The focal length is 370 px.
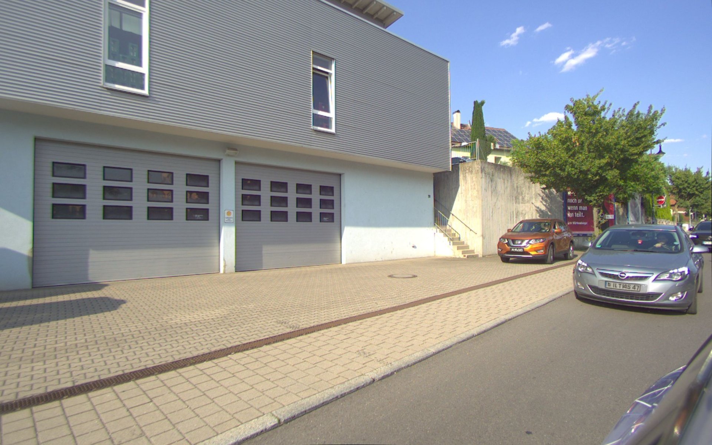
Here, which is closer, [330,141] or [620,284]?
[620,284]

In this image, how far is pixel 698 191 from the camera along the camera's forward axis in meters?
40.1

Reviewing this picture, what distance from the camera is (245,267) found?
1218 centimetres

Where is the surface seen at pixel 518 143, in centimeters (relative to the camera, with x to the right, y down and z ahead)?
(913, -393, 2003)

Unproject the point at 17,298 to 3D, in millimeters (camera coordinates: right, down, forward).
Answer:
(-6729, 1552, 7423)

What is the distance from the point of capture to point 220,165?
38.3 feet

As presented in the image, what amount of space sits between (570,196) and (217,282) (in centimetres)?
1925

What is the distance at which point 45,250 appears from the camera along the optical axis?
900cm

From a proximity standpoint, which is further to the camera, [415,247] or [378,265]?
[415,247]

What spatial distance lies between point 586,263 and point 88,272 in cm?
1148

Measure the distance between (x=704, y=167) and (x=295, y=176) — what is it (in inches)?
1859

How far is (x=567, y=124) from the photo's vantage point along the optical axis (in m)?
16.8

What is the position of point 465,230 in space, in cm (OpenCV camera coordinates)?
(555, 57, 1792)

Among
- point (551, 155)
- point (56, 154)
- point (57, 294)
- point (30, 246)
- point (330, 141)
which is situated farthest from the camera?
point (551, 155)

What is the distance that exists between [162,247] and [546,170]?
15297mm

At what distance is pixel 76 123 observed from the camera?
925 cm

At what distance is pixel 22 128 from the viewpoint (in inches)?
338

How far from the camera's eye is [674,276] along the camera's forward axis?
587cm

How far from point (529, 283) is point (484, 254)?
8.58m

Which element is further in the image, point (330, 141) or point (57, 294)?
point (330, 141)

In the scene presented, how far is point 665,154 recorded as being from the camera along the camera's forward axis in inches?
973

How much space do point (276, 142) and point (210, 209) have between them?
2928 mm

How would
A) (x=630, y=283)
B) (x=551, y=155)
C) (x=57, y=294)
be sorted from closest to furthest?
(x=630, y=283) < (x=57, y=294) < (x=551, y=155)
